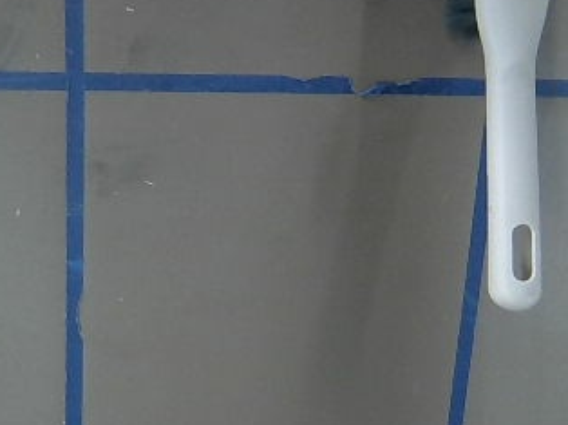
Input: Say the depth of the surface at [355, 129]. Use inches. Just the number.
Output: 19.0
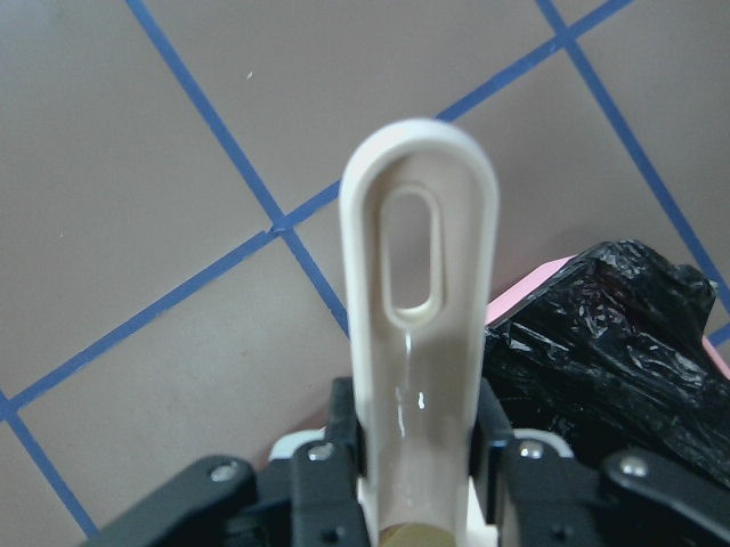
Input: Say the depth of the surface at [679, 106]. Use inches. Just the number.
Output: 14.7
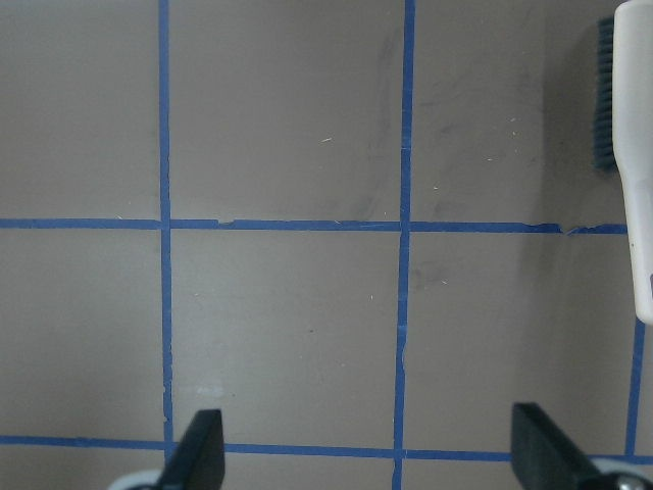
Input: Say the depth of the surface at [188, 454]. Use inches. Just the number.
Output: 4.7
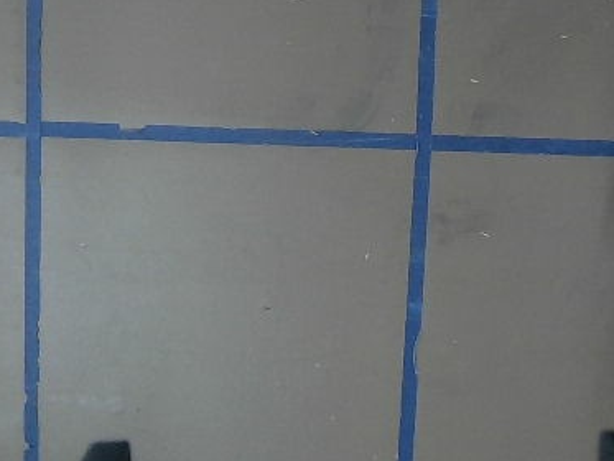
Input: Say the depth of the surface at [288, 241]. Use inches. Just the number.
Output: 19.0
